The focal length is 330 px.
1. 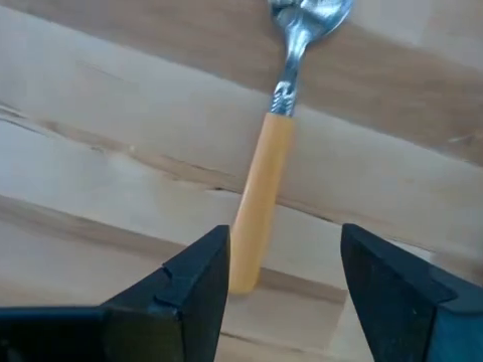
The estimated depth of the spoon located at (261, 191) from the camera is 17.3 centimetres.
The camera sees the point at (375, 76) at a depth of 16.3 centimetres.
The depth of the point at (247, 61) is 16.2 centimetres.
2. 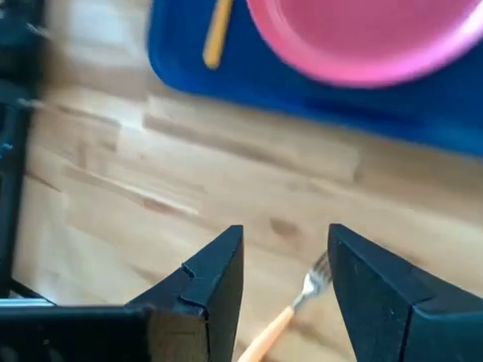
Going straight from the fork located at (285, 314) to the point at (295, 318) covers 1.2 centimetres.
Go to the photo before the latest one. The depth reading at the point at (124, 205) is 17.7 centimetres.
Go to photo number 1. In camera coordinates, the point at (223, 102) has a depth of 16.6 centimetres.
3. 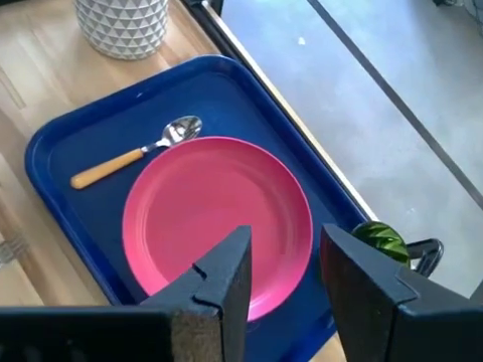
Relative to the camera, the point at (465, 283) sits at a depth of 153.1 centimetres.
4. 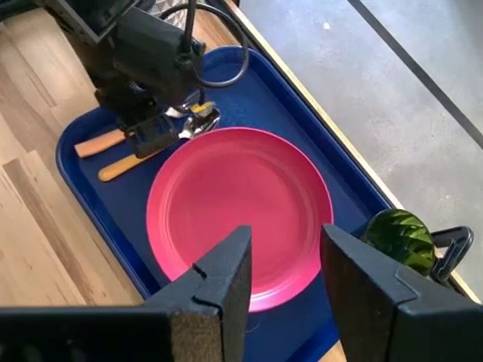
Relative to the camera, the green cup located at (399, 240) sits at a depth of 39.1 centimetres.
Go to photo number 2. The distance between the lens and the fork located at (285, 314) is 38.0 centimetres.
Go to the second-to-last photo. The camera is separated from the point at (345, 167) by 159.9 centimetres.
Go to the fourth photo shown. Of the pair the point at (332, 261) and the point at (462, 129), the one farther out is the point at (462, 129).
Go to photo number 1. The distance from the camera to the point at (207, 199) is 17.6 centimetres.
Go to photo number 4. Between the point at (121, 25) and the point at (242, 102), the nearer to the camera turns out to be the point at (121, 25).
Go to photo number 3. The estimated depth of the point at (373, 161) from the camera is 165.1 centimetres.
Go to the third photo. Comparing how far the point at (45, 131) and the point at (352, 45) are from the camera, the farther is the point at (352, 45).
